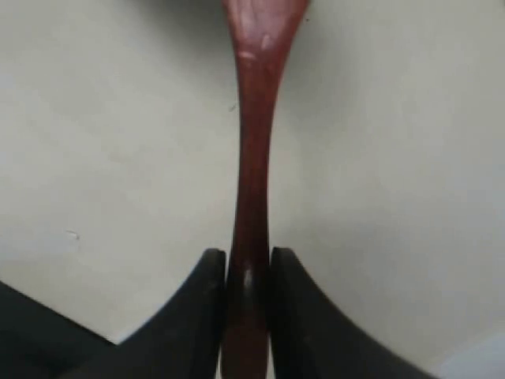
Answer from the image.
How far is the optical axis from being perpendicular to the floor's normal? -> 50°.
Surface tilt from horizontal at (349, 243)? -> 0°.
